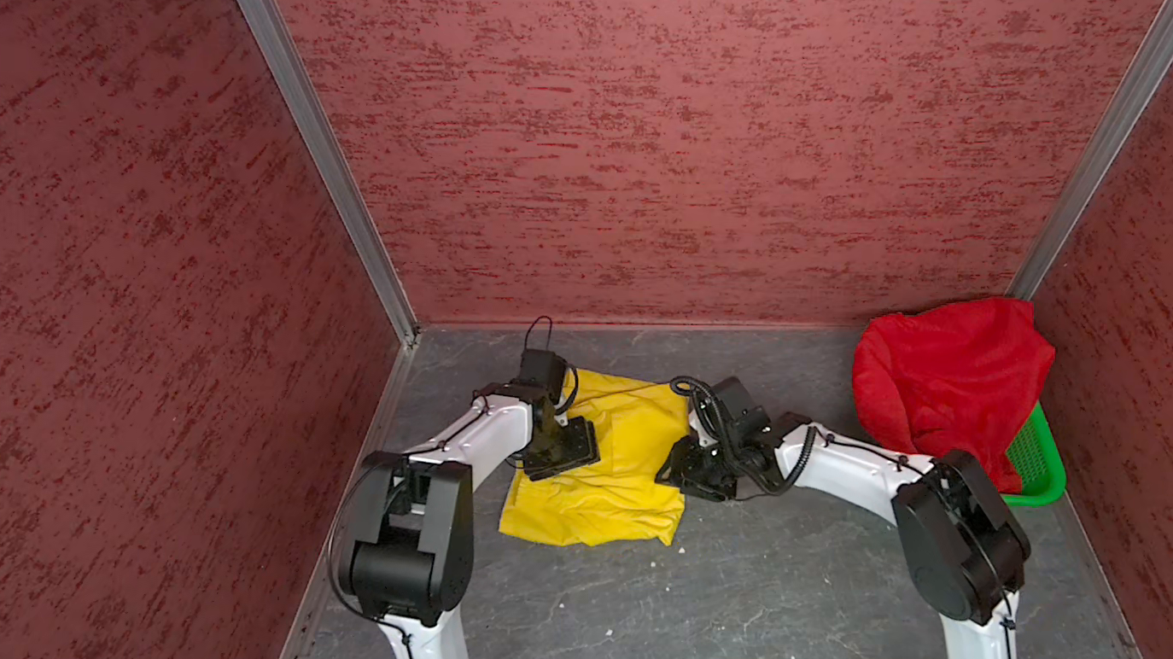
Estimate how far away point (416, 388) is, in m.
1.152
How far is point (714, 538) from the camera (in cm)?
95.1
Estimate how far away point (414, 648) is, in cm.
55.7
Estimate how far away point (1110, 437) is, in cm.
96.2
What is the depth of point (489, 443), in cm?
61.9
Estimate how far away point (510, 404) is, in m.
0.695
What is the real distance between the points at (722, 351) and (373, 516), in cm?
79.3
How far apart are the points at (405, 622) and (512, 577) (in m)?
0.378
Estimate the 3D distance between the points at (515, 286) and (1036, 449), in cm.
95.3
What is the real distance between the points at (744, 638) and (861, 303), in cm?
68.6
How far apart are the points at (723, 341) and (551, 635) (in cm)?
62.7
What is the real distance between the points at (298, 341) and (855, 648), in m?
0.921
